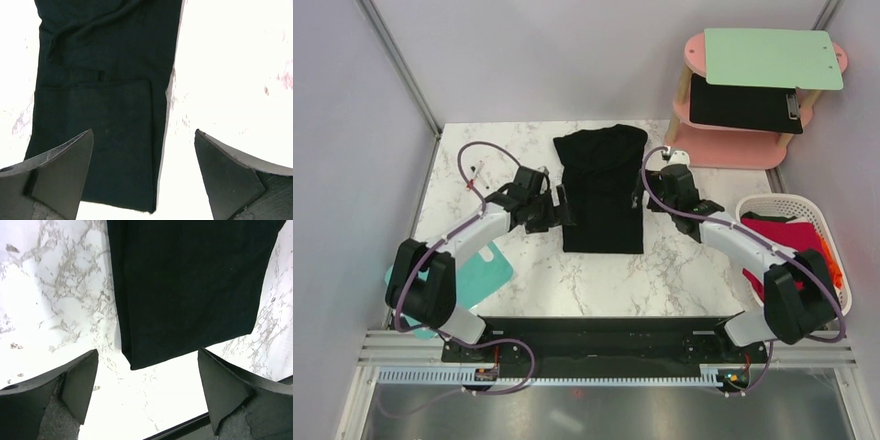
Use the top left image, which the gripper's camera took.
<question>Straight-line distance, the surface at <223, 27> to the shirt near <105, 114>? Answer in inches. A rough figure will do. Tell me briefly.</question>
<answer>It comes to 9 in.</answer>
<question>please estimate depth for the shirt near <105, 114>
Answer in inches. A rough figure will do. Tell me briefly.</question>
<answer>Its depth is about 11 in.</answer>
<question>Which object, the surface at <81, 18> or the surface at <19, 203>, has more distance to the camera? Tell me briefly.</question>
<answer>I think the surface at <81, 18>.</answer>
<question>how far behind the surface at <25, 203>, depth-wise, is the surface at <222, 145>? Answer in inches. A rough figure will do. Tell me briefly.</question>
<answer>Roughly 2 in farther from the camera.</answer>
